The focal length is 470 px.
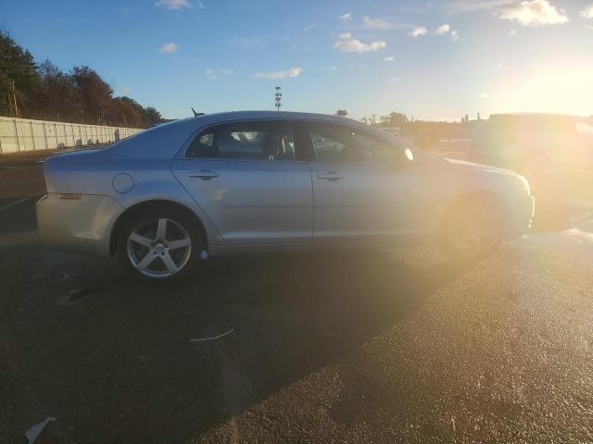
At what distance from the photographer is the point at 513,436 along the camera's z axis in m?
2.34

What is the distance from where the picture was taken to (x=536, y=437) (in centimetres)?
234

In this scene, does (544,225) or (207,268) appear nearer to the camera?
(207,268)

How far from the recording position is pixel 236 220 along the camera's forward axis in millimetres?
4348

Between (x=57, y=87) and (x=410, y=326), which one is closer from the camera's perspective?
(x=410, y=326)

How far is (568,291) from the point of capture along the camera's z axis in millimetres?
4391

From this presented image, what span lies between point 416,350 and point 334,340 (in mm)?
565

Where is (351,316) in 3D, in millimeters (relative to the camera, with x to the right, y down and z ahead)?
(437, 754, 3719)

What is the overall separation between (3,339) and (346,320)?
2.43 metres

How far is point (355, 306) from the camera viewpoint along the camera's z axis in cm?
393

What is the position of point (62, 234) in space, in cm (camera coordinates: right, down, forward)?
(-206, 11, 413)

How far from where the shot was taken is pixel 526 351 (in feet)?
10.5

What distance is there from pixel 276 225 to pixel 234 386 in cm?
198

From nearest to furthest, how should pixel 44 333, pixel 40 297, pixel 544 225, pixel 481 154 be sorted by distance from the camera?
1. pixel 44 333
2. pixel 40 297
3. pixel 544 225
4. pixel 481 154

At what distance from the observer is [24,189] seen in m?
11.3

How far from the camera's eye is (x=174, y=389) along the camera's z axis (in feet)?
8.77

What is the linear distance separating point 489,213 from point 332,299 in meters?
2.30

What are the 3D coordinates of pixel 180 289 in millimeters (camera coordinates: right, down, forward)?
(-1065, 615, 4293)

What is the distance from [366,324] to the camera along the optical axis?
359cm

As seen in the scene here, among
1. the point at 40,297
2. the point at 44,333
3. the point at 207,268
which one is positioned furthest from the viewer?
the point at 207,268

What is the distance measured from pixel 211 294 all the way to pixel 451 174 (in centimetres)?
276

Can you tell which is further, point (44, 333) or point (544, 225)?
point (544, 225)

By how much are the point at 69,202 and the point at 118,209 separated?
0.42 metres
